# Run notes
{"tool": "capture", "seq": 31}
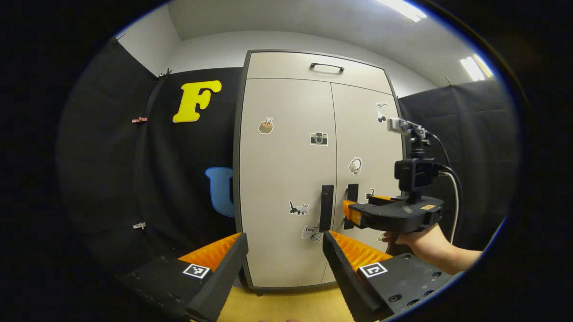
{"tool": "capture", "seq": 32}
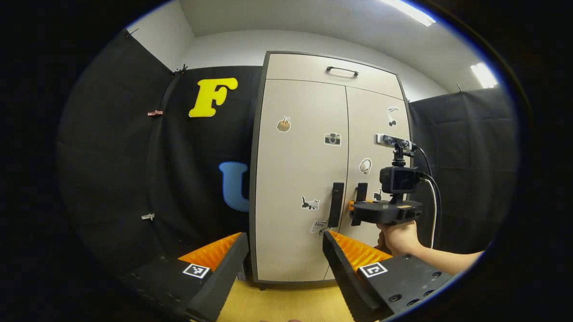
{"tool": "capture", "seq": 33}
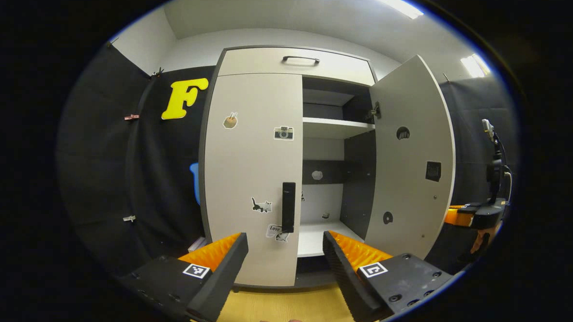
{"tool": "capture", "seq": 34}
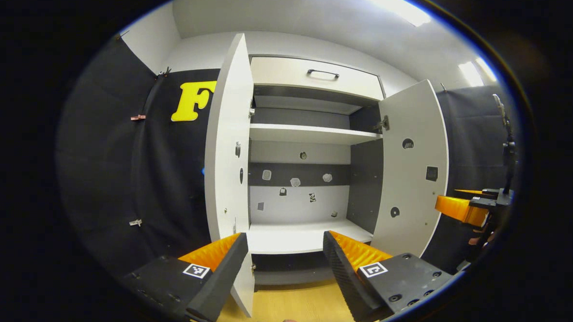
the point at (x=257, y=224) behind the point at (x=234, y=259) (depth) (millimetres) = 500
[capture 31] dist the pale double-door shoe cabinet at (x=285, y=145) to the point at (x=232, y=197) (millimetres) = 526
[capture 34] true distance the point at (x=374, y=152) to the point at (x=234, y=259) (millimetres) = 581
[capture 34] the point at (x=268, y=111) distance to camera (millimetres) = 636
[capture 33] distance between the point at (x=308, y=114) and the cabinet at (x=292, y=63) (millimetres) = 319
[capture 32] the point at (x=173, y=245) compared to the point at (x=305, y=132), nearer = point at (x=305, y=132)
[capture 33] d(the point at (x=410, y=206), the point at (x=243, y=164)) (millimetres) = 418
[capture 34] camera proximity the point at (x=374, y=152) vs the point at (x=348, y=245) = point at (x=348, y=245)
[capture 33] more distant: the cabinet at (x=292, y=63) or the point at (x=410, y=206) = cabinet at (x=292, y=63)
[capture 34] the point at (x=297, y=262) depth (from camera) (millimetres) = 552
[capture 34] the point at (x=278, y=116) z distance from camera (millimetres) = 639
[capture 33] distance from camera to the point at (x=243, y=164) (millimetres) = 373
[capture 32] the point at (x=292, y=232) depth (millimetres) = 416
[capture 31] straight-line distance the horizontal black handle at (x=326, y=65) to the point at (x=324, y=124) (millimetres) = 254
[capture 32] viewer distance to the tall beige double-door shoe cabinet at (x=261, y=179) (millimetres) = 413
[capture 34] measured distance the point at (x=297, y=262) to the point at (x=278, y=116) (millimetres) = 743
